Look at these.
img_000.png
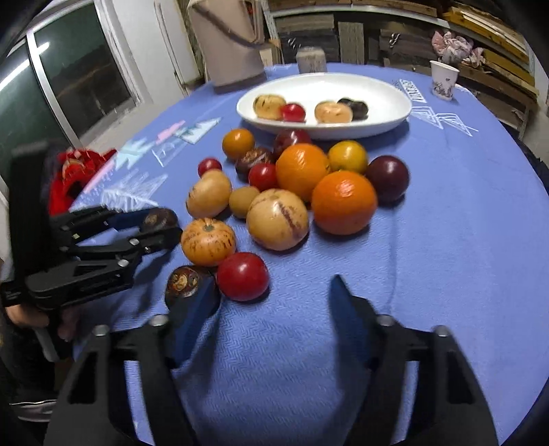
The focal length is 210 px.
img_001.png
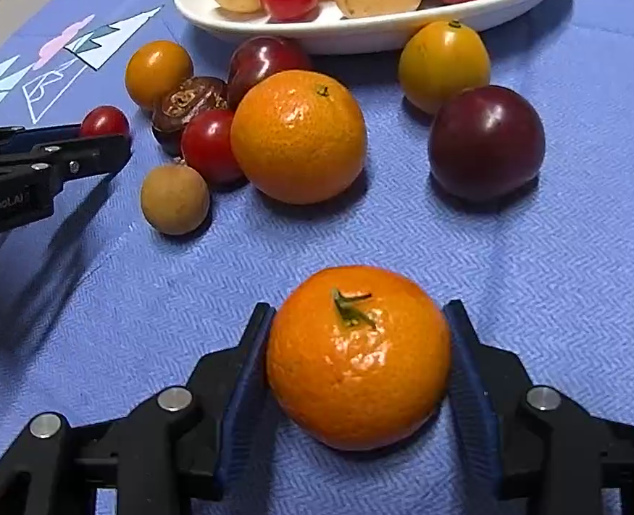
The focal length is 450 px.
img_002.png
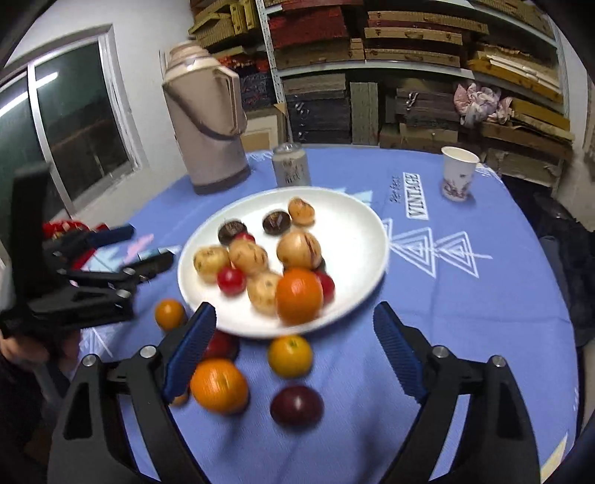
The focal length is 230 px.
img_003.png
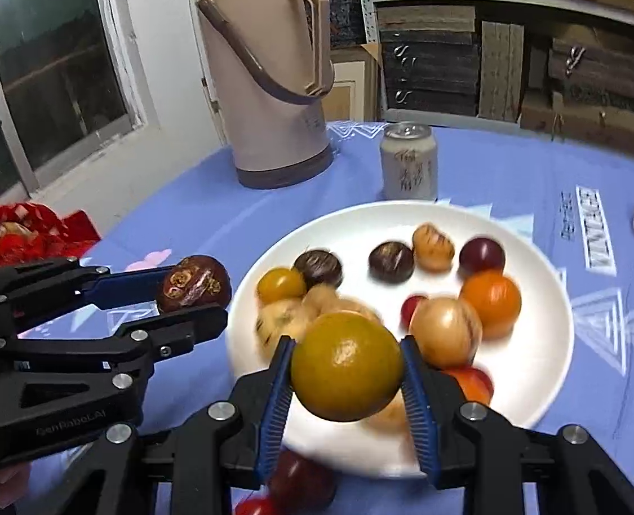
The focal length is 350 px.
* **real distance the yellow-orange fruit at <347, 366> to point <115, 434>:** 7cm
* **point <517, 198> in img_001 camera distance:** 14cm
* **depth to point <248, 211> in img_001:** 17cm
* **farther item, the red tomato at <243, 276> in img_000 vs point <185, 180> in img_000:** point <185, 180> in img_000
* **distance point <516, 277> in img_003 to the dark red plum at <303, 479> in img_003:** 23cm
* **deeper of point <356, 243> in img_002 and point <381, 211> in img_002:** point <381, 211> in img_002
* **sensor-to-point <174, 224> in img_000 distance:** 18cm
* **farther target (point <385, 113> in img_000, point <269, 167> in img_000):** point <385, 113> in img_000
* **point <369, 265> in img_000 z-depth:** 13cm
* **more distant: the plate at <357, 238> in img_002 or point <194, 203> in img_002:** point <194, 203> in img_002
